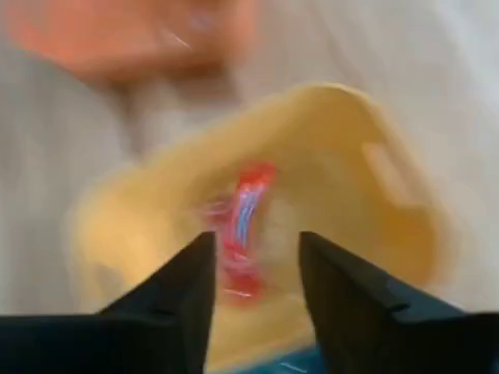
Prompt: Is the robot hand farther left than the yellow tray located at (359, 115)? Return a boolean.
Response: true

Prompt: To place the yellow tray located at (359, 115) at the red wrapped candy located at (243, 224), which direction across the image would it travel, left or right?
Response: left

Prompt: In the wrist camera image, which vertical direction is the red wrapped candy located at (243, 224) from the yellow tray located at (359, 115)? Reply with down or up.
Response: down

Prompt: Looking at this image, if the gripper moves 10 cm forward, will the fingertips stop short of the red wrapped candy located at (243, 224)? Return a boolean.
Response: false

